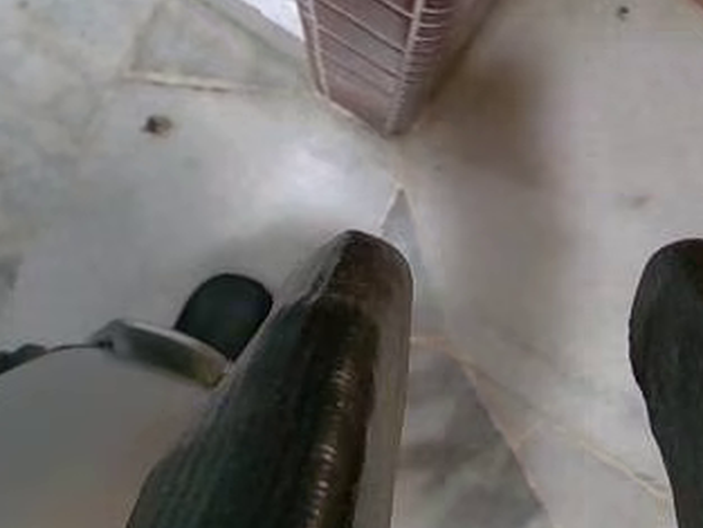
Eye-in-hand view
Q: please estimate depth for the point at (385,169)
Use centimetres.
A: 65.2
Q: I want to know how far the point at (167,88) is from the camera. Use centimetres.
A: 65.2
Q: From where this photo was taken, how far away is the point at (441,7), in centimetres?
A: 30.0
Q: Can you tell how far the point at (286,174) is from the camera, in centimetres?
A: 65.3
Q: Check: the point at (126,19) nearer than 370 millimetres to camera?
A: no
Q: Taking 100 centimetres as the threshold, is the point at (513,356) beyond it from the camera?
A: no
